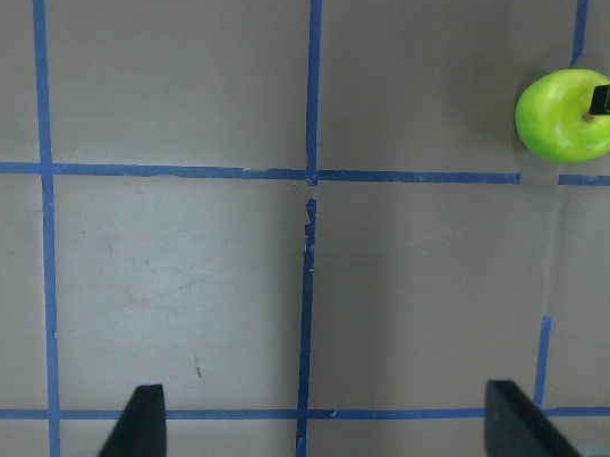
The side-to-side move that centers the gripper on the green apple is 211 millimeters right.
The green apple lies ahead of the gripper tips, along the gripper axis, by 285 millimeters.
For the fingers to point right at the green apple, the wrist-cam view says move up.
